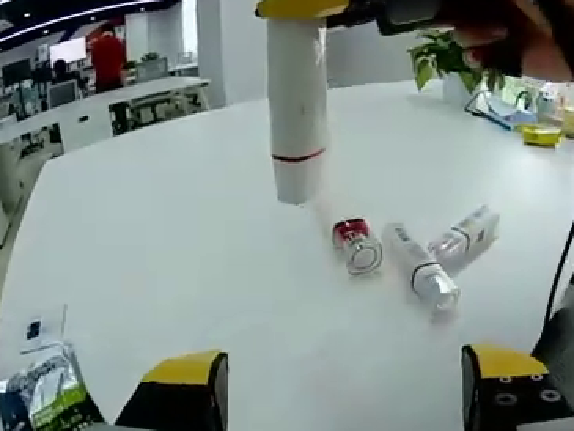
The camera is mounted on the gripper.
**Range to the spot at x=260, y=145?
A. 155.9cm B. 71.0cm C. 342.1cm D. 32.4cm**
B

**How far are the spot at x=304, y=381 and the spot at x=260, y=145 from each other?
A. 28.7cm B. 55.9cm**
B

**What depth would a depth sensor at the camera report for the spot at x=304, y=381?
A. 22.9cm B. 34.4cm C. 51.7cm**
A

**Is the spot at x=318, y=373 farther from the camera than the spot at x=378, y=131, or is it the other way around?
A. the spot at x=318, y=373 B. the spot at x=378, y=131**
B

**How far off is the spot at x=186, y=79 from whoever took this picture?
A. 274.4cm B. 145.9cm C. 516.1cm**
A

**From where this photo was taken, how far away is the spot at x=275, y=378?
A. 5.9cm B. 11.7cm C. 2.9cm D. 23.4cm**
D

